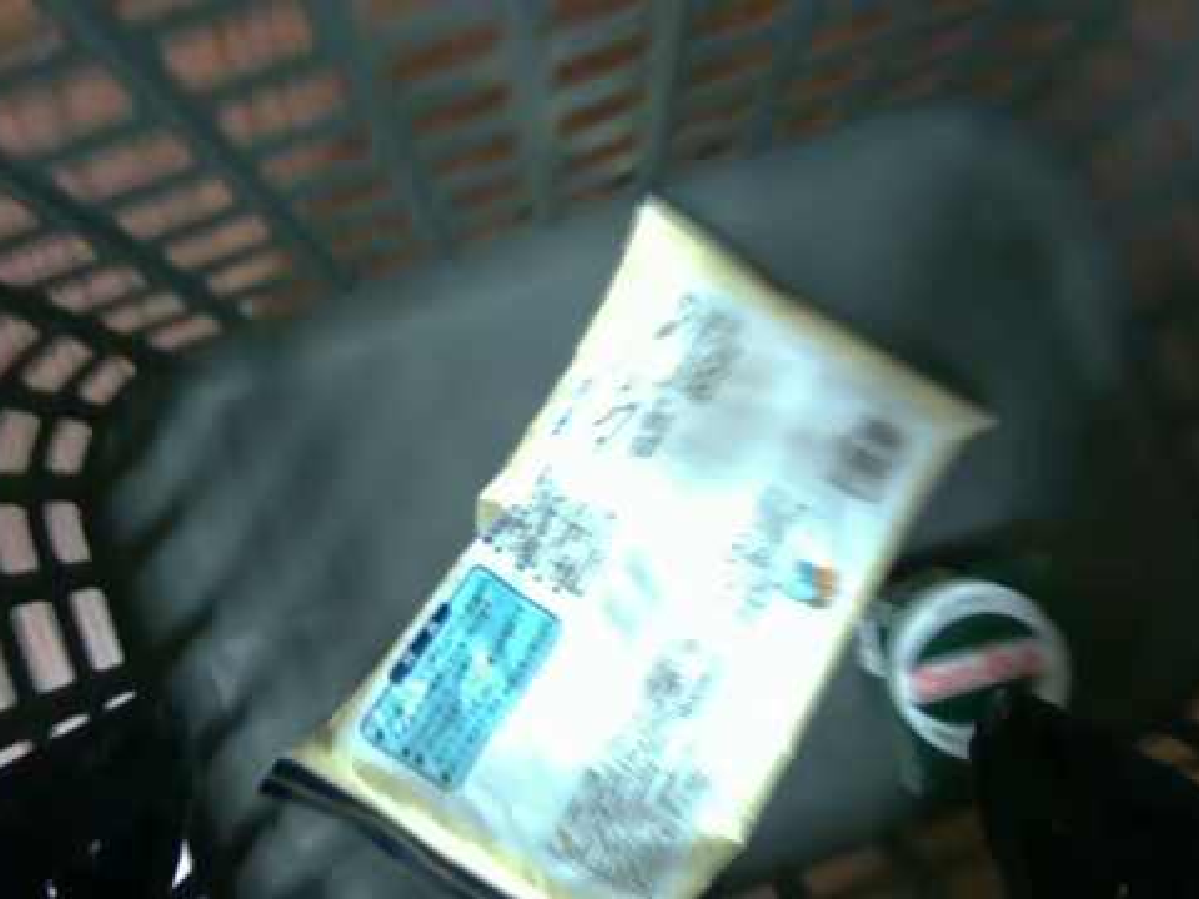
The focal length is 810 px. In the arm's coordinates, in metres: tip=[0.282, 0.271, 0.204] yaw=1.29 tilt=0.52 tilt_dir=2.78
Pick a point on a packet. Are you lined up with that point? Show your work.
Packet: at (558, 745)
Where the gripper would land: (552, 592)
Gap right in the picture ≈ 0.003 m
Gap up in the picture ≈ -0.045 m
Picture right, in the arm's axes = (cos(yaw), sin(yaw)) = (cos(1.29), sin(1.29)) = (0.277, 0.961)
Picture up, in the arm's axes = (-sin(yaw), cos(yaw)) = (-0.961, 0.277)
Move = gap right × picture right + gap up × picture up = 0.003 × (0.277, 0.961) + (-0.045) × (-0.961, 0.277) = (0.044, -0.010) m
Goal = tip + move = (0.282, 0.271) + (0.044, -0.010) = (0.326, 0.261) m
Distance to move = √(0.044² + (-0.010)²) = 0.045 m
Lined up (within 0.02 m)? 0.045 ≥ 0.02, so no
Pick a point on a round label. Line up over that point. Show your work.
Round label: at (975, 640)
Where the gripper would land: (552, 592)
Gap right in the picture ≈ 0.137 m
Gap up in the picture ≈ -0.016 m
Picture right, in the arm's axes = (cos(yaw), sin(yaw)) = (cos(1.29), sin(1.29)) = (0.277, 0.961)
Picture up, in the arm's axes = (-sin(yaw), cos(yaw)) = (-0.961, 0.277)
Move = gap right × picture right + gap up × picture up = 0.137 × (0.277, 0.961) + (-0.016) × (-0.961, 0.277) = (0.053, 0.127) m
Goal = tip + move = (0.282, 0.271) + (0.053, 0.127) = (0.335, 0.398) m
Distance to move = √(0.053² + 0.127²) = 0.138 m
Lined up before the move (within 0.02 m)? 0.138 ≥ 0.02, so no
